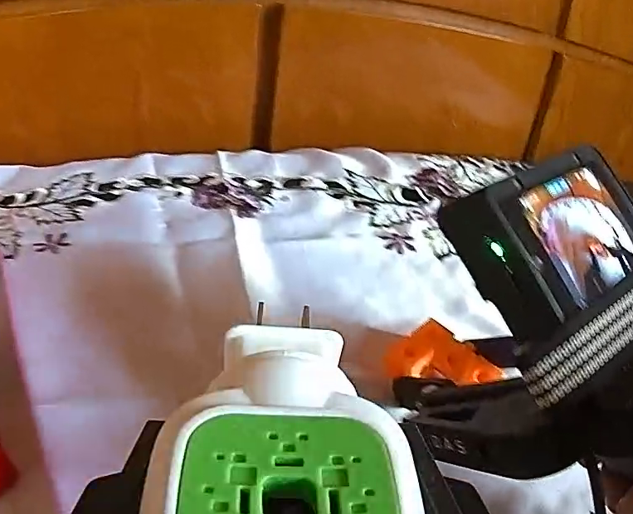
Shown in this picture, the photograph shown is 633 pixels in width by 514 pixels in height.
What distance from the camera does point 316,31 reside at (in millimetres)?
501

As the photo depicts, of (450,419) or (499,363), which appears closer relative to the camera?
(450,419)

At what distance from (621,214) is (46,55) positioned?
48.6 cm

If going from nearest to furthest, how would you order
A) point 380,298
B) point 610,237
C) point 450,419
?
point 610,237, point 450,419, point 380,298

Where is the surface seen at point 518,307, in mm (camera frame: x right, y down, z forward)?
(67, 16, 159)

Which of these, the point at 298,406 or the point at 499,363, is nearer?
the point at 298,406

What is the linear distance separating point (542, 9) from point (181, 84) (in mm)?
457

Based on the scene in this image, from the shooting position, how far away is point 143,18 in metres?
0.44

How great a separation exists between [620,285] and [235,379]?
0.13 meters

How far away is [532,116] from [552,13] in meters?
0.15

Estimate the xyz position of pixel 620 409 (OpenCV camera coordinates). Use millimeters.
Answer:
(91, 42, 126)

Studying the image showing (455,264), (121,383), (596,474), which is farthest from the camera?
(455,264)

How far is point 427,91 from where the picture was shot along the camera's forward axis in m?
0.58

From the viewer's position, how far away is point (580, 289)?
15.0 cm

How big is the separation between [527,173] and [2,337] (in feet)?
0.90

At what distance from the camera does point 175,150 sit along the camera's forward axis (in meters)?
0.53

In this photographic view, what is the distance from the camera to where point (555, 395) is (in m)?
0.14

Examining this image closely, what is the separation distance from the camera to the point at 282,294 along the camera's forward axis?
32.8cm

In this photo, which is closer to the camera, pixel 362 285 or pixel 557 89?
pixel 362 285

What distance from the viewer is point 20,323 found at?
26.2 cm

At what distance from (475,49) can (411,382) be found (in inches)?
18.22

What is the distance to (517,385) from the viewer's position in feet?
0.62

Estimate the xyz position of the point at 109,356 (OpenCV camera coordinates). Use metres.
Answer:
(-0.113, 0.054, 0.258)
